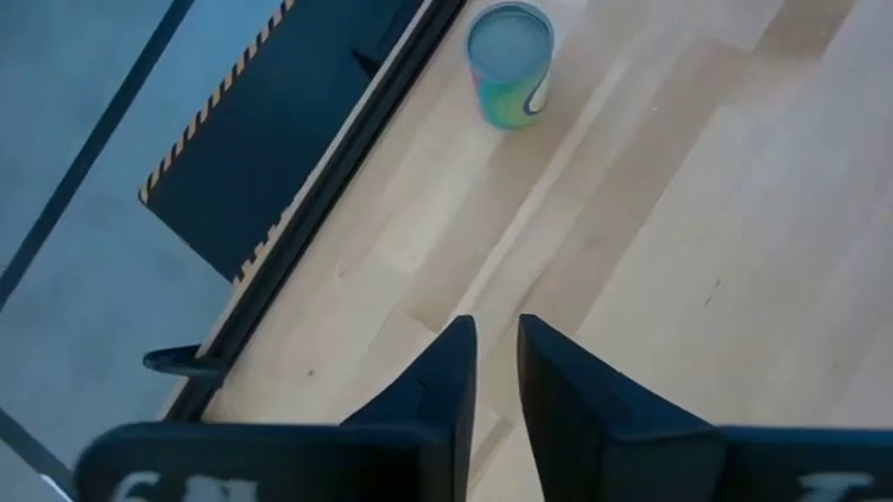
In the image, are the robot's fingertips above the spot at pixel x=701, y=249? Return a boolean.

False

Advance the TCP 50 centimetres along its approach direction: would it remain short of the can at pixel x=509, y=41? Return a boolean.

False

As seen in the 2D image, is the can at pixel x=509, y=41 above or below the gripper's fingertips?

Above

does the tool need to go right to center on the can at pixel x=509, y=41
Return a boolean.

True

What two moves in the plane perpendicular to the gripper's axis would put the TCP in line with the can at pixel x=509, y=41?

Right: 3.3 centimetres, up: 9.0 centimetres

